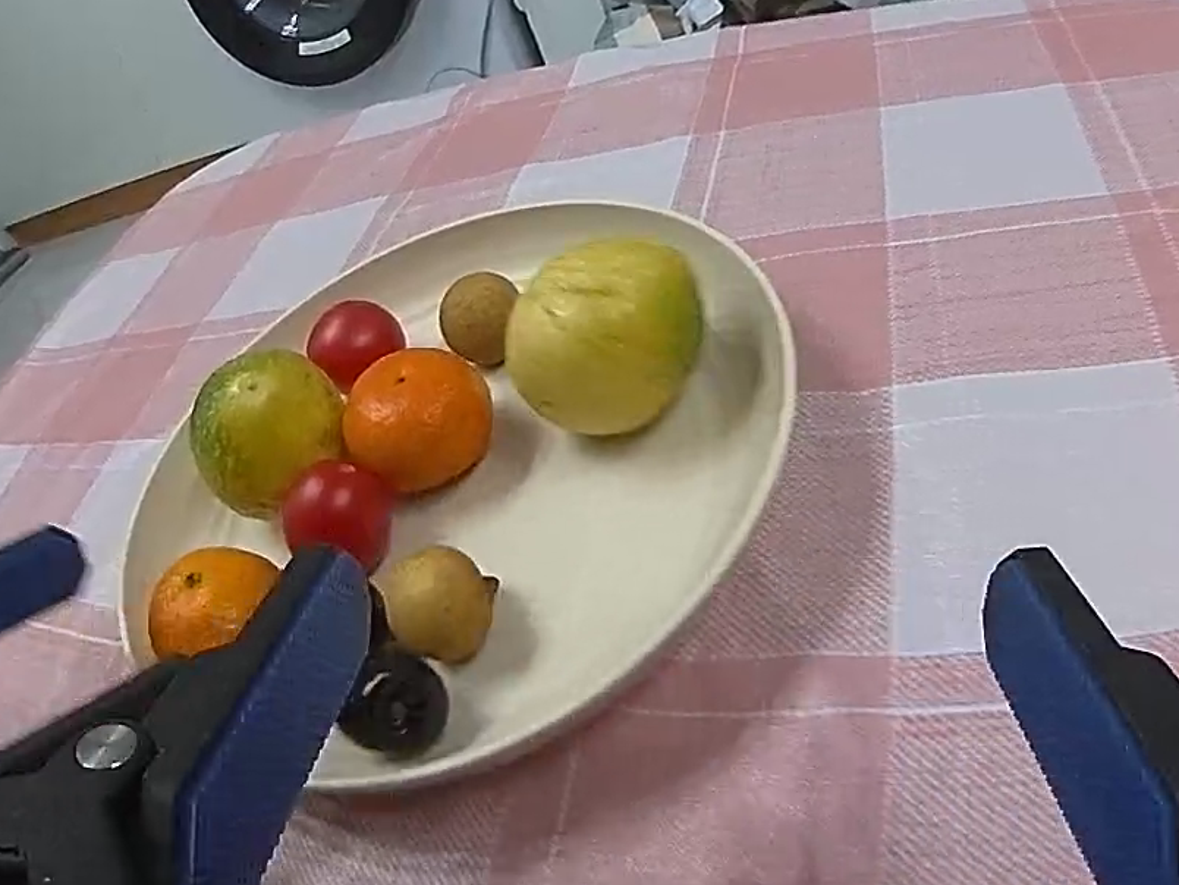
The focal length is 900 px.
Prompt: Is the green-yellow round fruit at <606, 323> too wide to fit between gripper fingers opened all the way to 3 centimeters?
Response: yes

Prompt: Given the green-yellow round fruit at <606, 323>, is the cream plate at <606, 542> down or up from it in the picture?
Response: down

